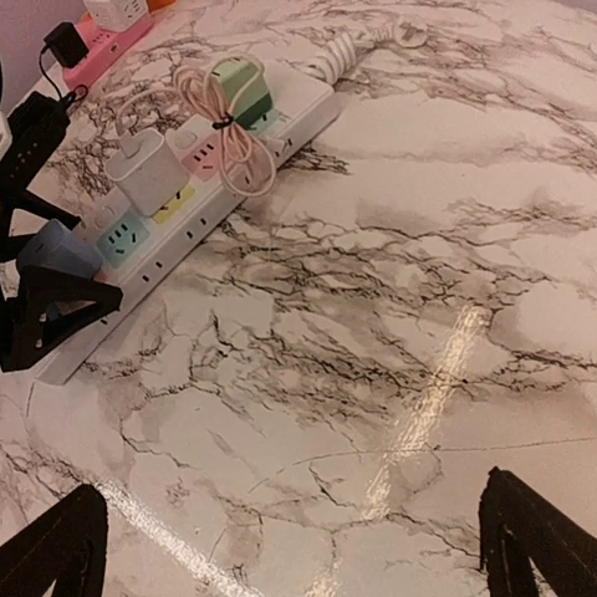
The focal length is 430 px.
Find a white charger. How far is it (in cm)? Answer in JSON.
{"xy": [147, 171], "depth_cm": 25.5}
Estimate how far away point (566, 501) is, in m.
0.171
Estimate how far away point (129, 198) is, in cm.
26.6
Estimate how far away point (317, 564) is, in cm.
19.5
